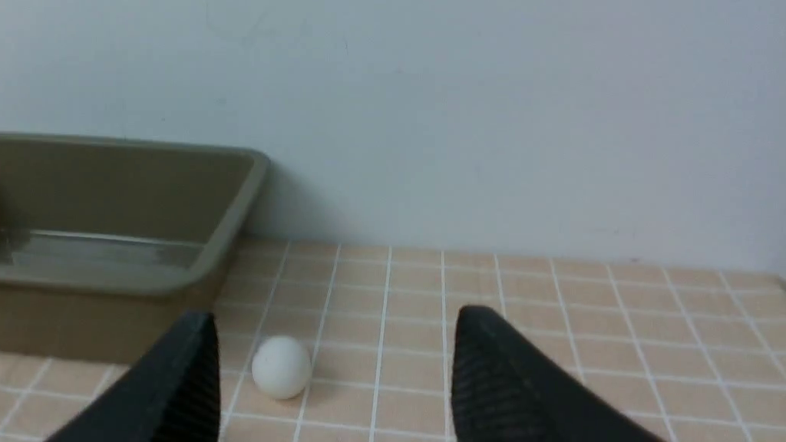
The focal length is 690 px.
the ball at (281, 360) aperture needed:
4.0 centimetres
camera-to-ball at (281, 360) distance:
46.1 centimetres
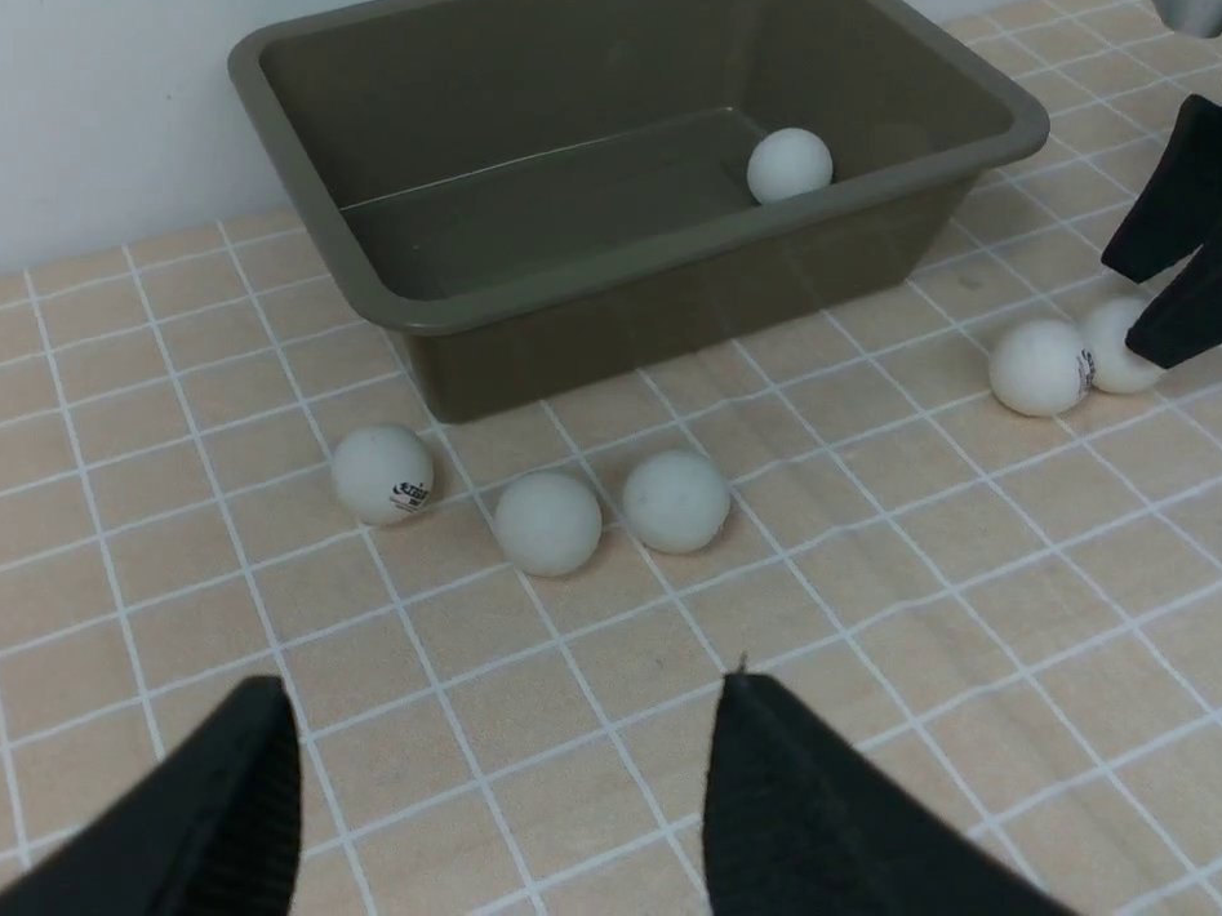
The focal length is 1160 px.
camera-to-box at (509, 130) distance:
61.2 centimetres
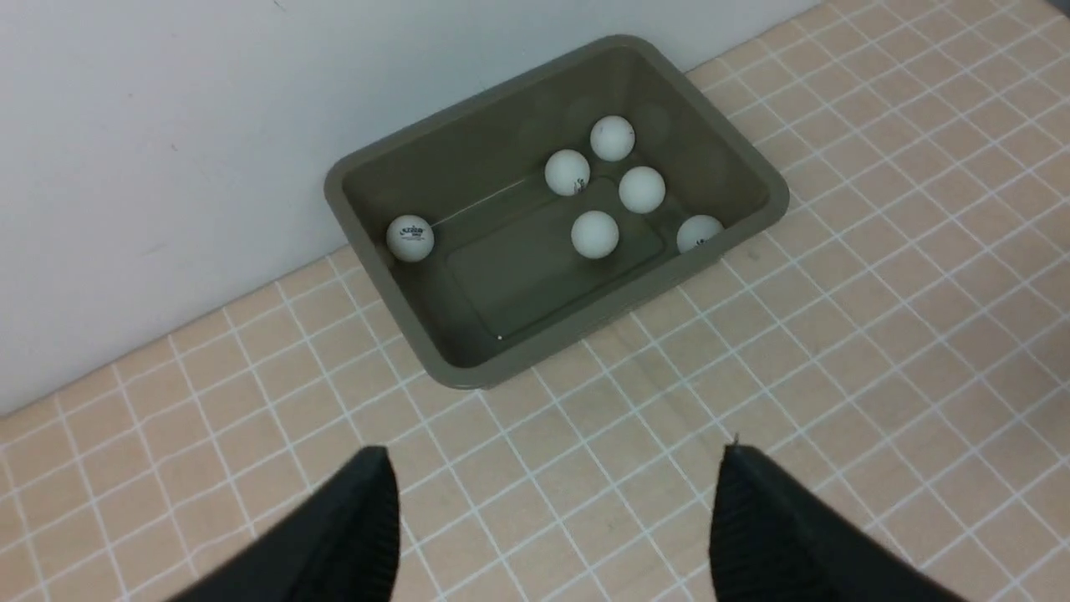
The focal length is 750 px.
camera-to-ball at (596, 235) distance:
62.3 centimetres
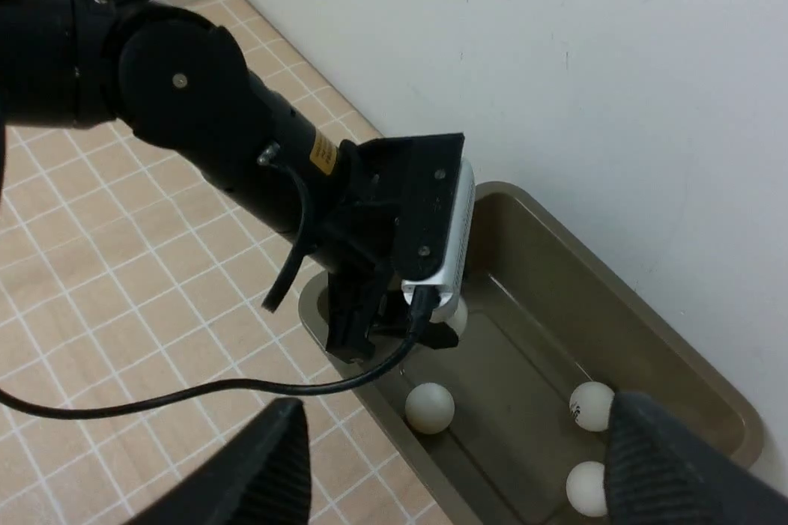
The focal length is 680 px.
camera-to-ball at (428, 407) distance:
53.9 centimetres
